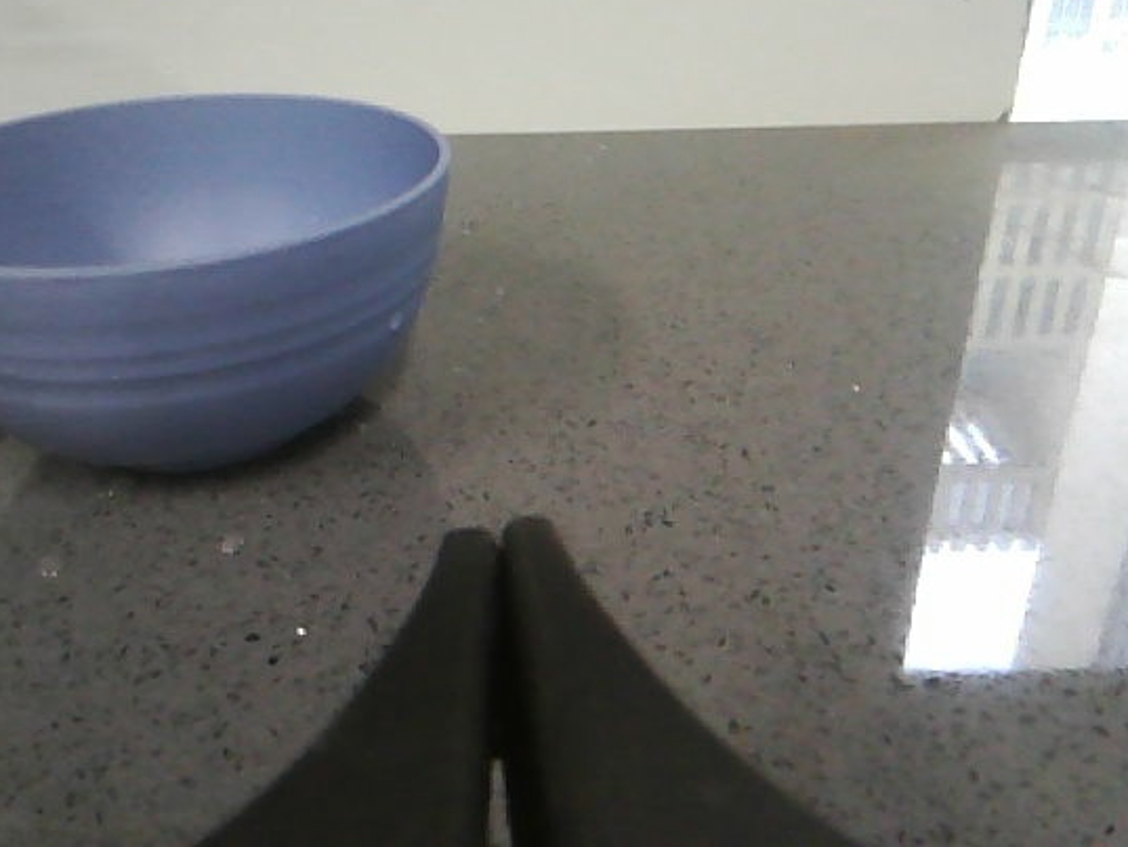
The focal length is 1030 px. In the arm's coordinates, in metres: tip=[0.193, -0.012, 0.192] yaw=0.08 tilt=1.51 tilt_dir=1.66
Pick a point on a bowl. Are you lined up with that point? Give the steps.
Bowl: at (152, 284)
Spot straight below the gripper: below the image
Error right in the image: about -0.070 m
Error up in the image: about 0.099 m
Image right, in the arm's axes = (cos(yaw), sin(yaw)) = (cos(0.08), sin(0.08)) = (0.997, 0.080)
Image up, in the arm's axes = (-sin(yaw), cos(yaw)) = (-0.080, 0.997)
Move = error right * image right + error up * image up = -0.070 * (0.997, 0.080) + 0.099 * (-0.080, 0.997) = (-0.078, 0.093) m
Target = tip + move = (0.193, -0.012) + (-0.078, 0.093) = (0.115, 0.081) m
Distance to move = sqrt((-0.078)^2 + 0.093^2) = 0.121 m
Lined up (within 0.02 m)? 0.121 >= 0.02, so no
